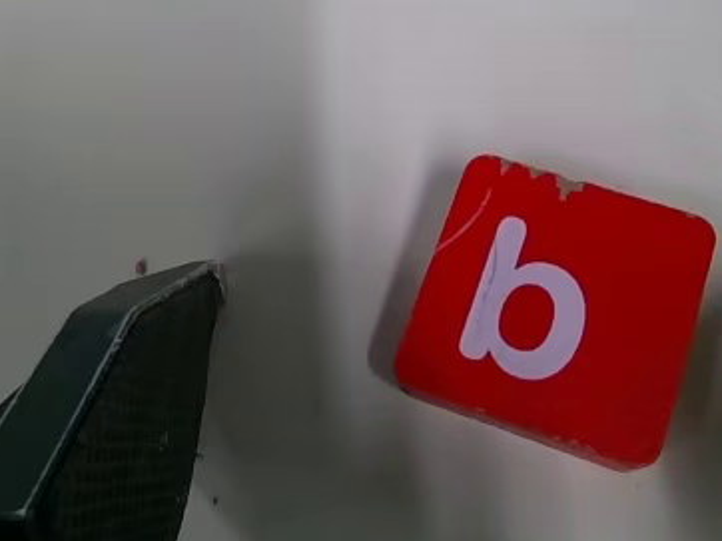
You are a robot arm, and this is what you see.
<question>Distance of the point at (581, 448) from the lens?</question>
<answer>The depth is 8.7 centimetres.</answer>
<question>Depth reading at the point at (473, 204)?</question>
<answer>Estimated at 9.4 centimetres.</answer>
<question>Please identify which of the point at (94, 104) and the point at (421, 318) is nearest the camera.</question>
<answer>The point at (421, 318) is nearer the lens.</answer>
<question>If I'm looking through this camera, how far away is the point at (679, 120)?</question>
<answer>Around 11.0 centimetres.</answer>
